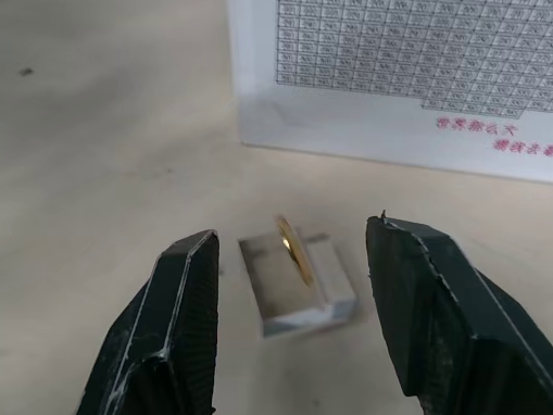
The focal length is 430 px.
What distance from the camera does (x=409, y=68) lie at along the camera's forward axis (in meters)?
0.146

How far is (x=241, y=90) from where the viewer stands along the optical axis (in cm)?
16.4

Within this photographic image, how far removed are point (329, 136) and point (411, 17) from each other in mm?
54

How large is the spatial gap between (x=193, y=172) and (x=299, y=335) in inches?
3.11

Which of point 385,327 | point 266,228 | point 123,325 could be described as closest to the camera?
point 123,325

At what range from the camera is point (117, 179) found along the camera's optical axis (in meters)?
0.167

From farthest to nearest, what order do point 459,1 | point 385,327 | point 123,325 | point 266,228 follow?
point 266,228
point 459,1
point 385,327
point 123,325

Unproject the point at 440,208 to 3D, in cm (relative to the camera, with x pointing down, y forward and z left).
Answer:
(0.0, 16.8, -6.4)

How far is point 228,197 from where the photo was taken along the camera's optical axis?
0.542ft

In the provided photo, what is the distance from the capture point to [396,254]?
3.25 inches

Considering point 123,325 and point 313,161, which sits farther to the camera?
point 313,161

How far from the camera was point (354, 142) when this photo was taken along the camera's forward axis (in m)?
0.174

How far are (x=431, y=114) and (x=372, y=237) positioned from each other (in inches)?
2.90

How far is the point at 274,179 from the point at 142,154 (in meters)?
0.056

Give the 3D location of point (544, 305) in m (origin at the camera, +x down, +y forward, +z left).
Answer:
(0.033, 0.145, -0.090)

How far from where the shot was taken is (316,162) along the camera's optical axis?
0.179 meters

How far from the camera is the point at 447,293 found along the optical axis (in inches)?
2.64

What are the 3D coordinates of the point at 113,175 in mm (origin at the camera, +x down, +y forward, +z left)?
(-13, 168, 65)

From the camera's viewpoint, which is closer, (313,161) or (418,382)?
(418,382)

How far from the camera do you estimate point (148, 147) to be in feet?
0.587

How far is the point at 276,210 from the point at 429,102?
0.067m

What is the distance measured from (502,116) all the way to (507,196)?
3.6cm

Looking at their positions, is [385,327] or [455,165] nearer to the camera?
[385,327]
